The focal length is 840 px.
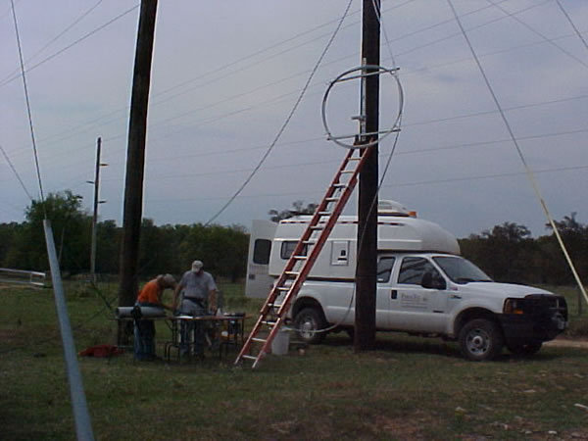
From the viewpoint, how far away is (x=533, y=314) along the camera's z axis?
13.6 meters

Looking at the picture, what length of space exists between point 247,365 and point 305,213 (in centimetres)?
686

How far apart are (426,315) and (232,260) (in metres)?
27.5

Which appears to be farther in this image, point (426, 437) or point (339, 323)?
point (339, 323)

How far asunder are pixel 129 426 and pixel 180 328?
5.33m

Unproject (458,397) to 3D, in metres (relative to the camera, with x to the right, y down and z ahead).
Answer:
(1.78, 1.92, 9.12)

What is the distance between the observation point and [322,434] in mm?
7535

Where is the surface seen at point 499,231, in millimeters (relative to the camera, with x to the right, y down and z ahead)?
(6789, 373, 27750)

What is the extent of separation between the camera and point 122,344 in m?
14.2

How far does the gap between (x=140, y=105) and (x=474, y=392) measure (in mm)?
7903

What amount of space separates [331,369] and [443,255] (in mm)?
4194

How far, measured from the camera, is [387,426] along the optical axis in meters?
7.83

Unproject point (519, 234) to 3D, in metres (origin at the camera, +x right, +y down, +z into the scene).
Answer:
(7.51, 0.47, 27.91)

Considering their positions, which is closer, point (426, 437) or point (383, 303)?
point (426, 437)

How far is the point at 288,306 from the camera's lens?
41.8 feet

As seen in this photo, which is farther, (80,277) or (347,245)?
(80,277)

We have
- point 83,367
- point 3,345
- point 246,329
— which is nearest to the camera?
point 83,367

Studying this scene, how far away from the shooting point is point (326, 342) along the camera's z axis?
17.1 m

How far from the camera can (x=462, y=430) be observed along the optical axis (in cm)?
779

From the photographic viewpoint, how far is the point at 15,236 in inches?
1959

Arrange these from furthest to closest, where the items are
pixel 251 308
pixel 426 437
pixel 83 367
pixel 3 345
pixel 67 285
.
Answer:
pixel 67 285, pixel 251 308, pixel 3 345, pixel 83 367, pixel 426 437

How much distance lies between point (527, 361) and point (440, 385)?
4.12 m

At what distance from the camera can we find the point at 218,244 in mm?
42594
